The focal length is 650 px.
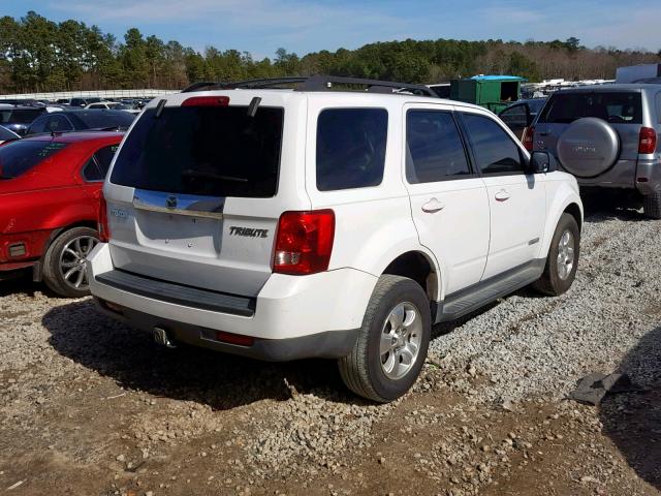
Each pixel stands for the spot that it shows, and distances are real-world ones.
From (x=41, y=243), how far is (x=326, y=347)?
11.3ft

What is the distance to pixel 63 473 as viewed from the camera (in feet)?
10.7

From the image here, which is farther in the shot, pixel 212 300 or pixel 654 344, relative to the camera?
pixel 654 344

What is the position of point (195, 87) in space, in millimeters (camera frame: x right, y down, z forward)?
(-875, -1042, 4199)

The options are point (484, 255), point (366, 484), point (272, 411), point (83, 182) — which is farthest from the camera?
point (83, 182)

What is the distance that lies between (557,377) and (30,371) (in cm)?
356

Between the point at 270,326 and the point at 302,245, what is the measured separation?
0.44m

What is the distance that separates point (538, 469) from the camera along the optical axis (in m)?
3.27

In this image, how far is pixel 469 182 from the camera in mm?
4492

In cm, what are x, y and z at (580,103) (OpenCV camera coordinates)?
(359, -207, 928)

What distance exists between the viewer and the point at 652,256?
7.24 metres

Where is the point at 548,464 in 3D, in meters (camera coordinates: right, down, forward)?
(1.12, 1.11, 3.31)

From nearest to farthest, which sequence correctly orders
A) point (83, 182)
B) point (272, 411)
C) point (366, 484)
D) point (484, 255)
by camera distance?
point (366, 484)
point (272, 411)
point (484, 255)
point (83, 182)

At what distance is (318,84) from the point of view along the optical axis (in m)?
3.80

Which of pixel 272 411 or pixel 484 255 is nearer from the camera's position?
pixel 272 411

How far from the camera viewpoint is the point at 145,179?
3859mm

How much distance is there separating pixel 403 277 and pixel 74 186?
3.57 meters

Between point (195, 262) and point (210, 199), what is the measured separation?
36 cm

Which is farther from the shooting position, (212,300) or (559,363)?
(559,363)

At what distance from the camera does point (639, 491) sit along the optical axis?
307cm

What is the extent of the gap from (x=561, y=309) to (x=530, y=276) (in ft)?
1.46

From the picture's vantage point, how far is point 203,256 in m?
3.53

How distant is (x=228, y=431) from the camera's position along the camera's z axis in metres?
3.64
